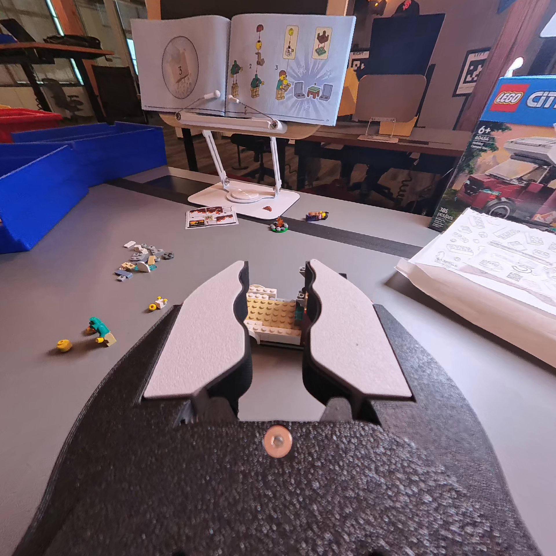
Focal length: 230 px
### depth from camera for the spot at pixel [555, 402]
Looks like 20.3 cm.

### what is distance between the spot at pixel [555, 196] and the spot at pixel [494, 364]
That's roughly 26.7 cm.

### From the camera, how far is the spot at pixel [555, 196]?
The spot at pixel [555, 196] sits about 31.4 cm away.

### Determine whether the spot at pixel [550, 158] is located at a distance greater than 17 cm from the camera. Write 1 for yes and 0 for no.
1

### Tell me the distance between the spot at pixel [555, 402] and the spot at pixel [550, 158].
Straight line: 30.6 cm.

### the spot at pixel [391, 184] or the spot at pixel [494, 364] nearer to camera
That's the spot at pixel [494, 364].

